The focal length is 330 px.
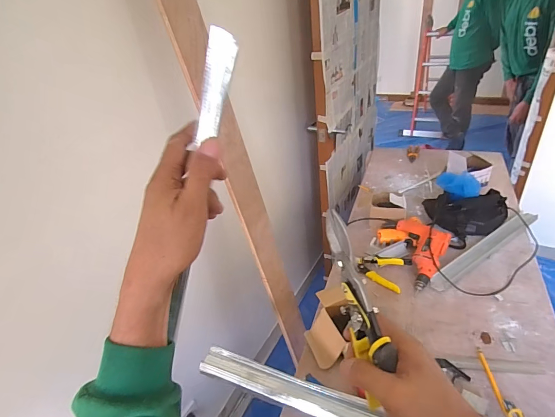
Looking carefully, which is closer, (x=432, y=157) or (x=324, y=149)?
(x=324, y=149)

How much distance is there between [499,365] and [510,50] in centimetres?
172.4

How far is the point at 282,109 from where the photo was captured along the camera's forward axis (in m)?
1.39

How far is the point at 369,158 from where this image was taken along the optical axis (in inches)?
66.70

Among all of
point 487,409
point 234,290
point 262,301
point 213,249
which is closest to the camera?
point 487,409

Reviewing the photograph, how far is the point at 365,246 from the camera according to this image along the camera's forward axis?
3.876ft

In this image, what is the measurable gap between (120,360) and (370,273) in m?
0.87

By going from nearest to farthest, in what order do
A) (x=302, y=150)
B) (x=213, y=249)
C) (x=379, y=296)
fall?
(x=379, y=296)
(x=213, y=249)
(x=302, y=150)

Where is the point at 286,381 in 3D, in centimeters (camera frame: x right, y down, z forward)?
(2.1, 38.8, 74.7)

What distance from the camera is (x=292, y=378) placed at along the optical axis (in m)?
0.75

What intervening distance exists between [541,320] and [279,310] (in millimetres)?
694

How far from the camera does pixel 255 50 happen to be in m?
1.22

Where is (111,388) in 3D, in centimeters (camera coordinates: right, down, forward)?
(-13.5, 14.6, 26.9)

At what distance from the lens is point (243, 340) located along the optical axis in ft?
4.20

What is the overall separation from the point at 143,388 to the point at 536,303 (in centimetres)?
102.4

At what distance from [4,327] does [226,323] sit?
720mm

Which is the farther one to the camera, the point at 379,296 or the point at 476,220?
the point at 476,220

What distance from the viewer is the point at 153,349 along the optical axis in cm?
29.0

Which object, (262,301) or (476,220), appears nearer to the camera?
(476,220)

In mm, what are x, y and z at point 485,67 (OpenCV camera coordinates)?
(1494, -1007, 2376)

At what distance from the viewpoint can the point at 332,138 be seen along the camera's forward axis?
1332mm

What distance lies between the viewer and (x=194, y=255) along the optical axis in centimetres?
31.3

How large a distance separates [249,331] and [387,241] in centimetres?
63.7
